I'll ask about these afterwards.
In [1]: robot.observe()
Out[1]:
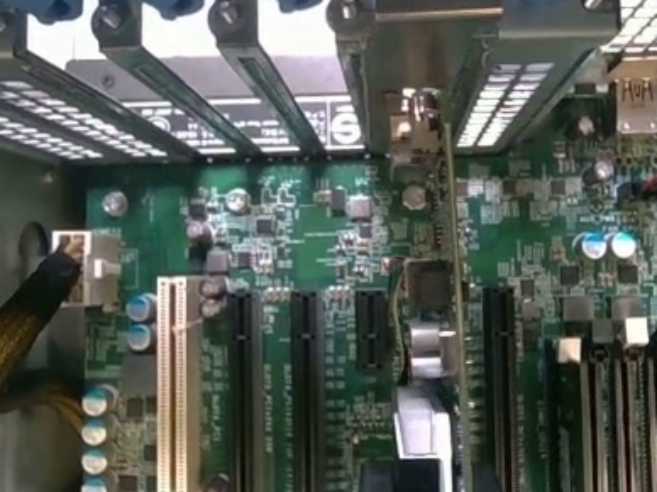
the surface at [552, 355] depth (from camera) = 8.2 inches
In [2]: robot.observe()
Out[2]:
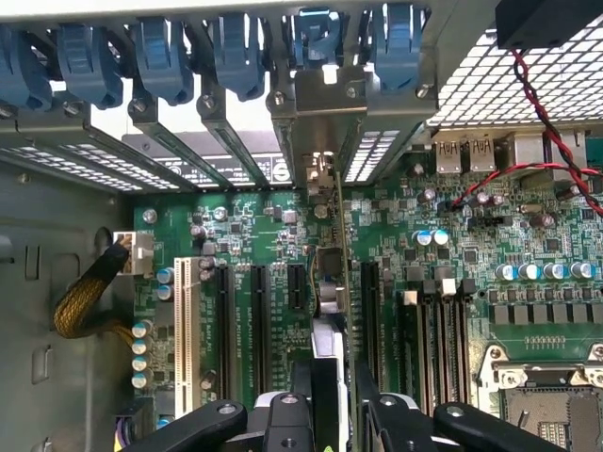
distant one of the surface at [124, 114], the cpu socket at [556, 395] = the cpu socket at [556, 395]
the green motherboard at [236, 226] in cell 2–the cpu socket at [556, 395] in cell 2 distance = 7.8 inches
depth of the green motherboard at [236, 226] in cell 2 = 8.4 inches
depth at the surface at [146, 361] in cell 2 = 8.1 inches
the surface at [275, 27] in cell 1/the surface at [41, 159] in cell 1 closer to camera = the surface at [275, 27] in cell 1
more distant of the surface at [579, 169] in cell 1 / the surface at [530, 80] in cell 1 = the surface at [579, 169] in cell 1
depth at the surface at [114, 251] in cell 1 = 8.7 inches
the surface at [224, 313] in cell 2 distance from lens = 8.2 inches
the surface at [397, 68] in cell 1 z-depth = 5.1 inches
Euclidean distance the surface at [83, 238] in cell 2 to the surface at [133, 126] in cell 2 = 3.6 inches
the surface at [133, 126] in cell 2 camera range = 4.7 inches
